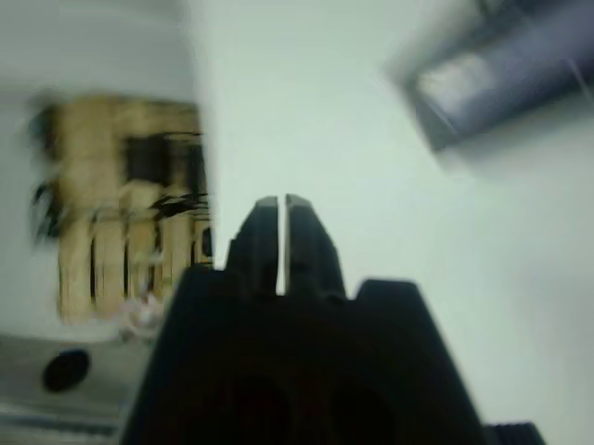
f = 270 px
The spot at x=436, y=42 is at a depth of 0.164 meters.
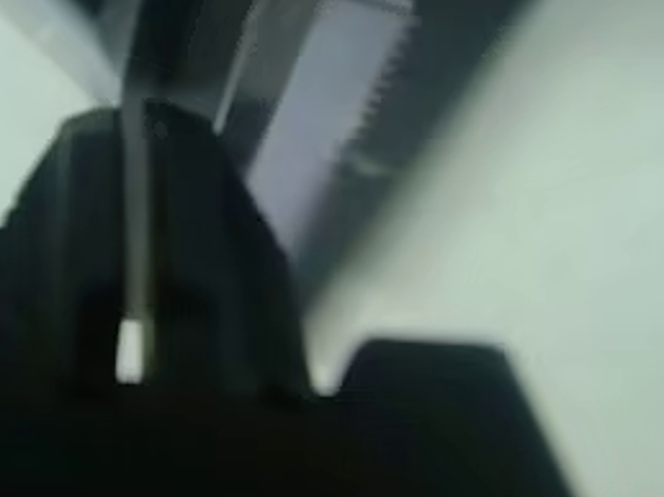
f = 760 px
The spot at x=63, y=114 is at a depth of 0.204 meters.
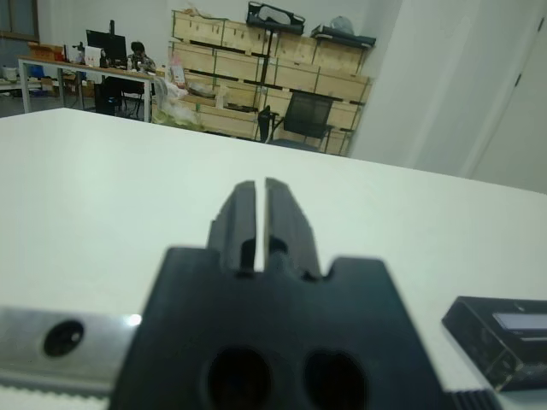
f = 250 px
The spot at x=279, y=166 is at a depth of 0.500 meters.
